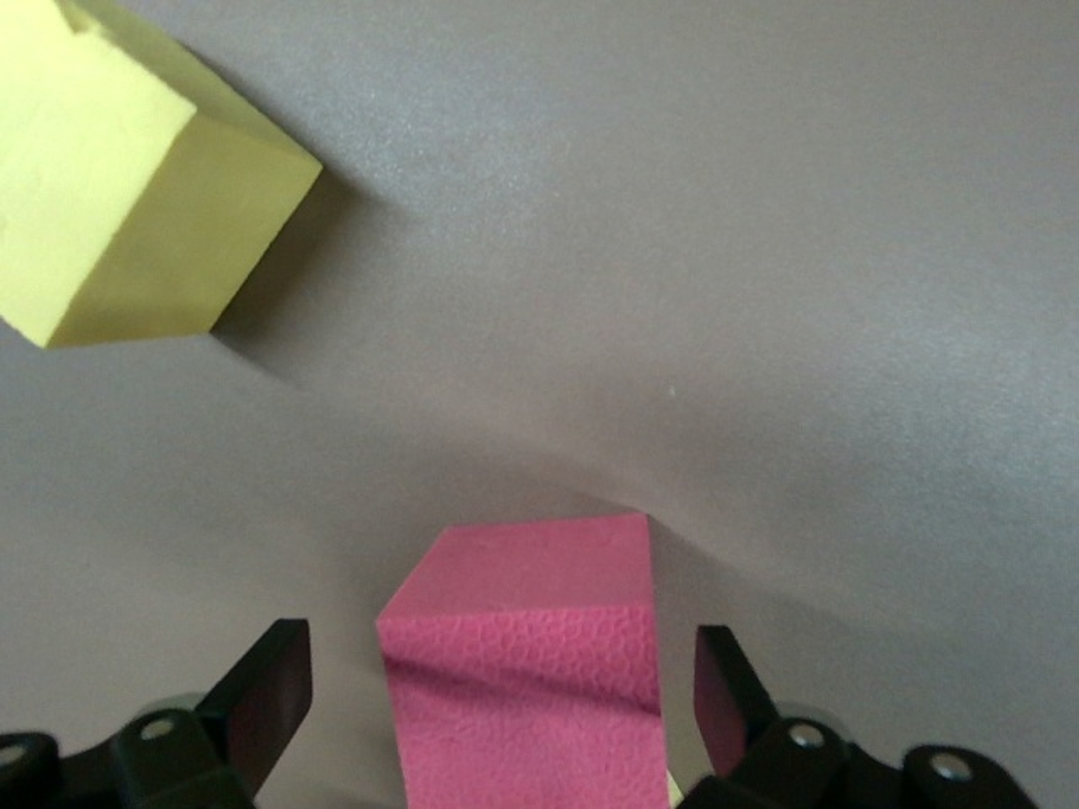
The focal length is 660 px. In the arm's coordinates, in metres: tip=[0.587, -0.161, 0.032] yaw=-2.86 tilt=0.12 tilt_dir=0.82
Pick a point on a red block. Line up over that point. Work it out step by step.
Red block: pixel (525, 666)
Spot straight below the gripper: (503, 658)
Offset right in the picture ~ 0.009 m
Offset up in the picture ~ 0.012 m
Picture right, in the arm's axes = (cos(yaw), sin(yaw)) = (cos(-2.86), sin(-2.86)) = (-0.961, -0.278)
Picture up, in the arm's axes = (-sin(yaw), cos(yaw)) = (0.278, -0.961)
Move = offset right * picture right + offset up * picture up = 0.009 * (-0.961, -0.278) + 0.012 * (0.278, -0.961) = (-0.005, -0.014) m
Goal = tip + move = (0.587, -0.161) + (-0.005, -0.014) = (0.582, -0.175) m
Distance to move = sqrt((-0.005)**2 + (-0.014)**2) = 0.015 m
Lined up before the move (within 0.02 m)? 0.015 < 0.02, so yes
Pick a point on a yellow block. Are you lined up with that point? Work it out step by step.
Yellow block: pixel (120, 171)
Spot straight below the gripper: (503, 658)
Offset right in the picture ~ -0.071 m
Offset up in the picture ~ 0.116 m
Picture right, in the arm's axes = (cos(yaw), sin(yaw)) = (cos(-2.86), sin(-2.86)) = (-0.961, -0.278)
Picture up, in the arm's axes = (-sin(yaw), cos(yaw)) = (0.278, -0.961)
Move = offset right * picture right + offset up * picture up = -0.071 * (-0.961, -0.278) + 0.116 * (0.278, -0.961) = (0.100, -0.092) m
Goal = tip + move = (0.587, -0.161) + (0.100, -0.092) = (0.687, -0.253) m
Distance to move = sqrt(0.100**2 + (-0.092)**2) = 0.136 m
Lined up (within 0.02 m)? 0.136 >= 0.02, so no
